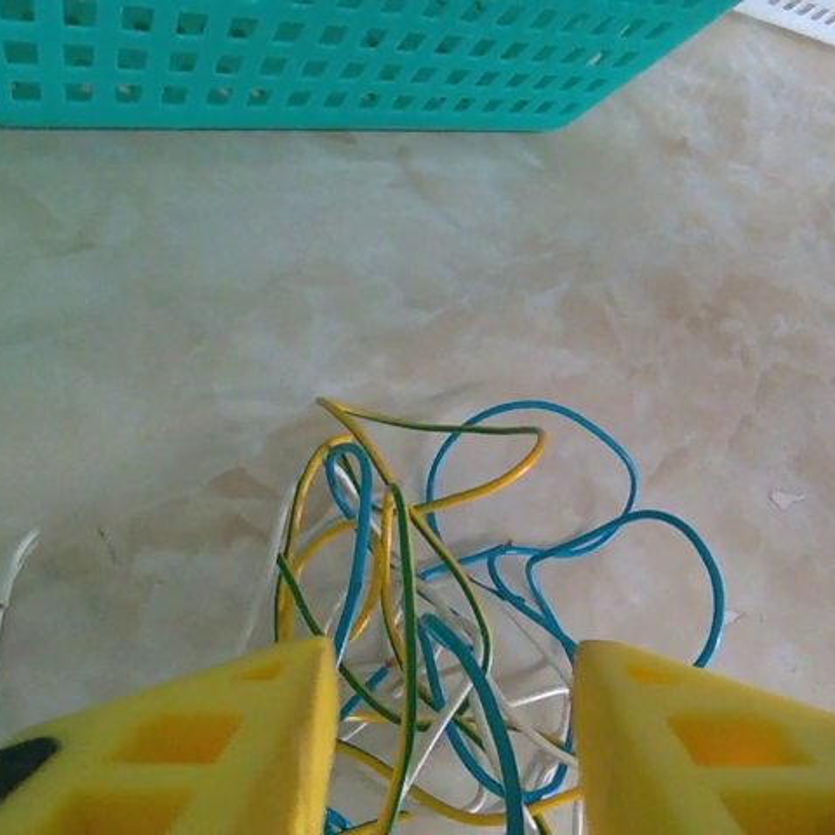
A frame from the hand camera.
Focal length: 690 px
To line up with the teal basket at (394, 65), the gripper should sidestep left.
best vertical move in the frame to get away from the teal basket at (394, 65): down
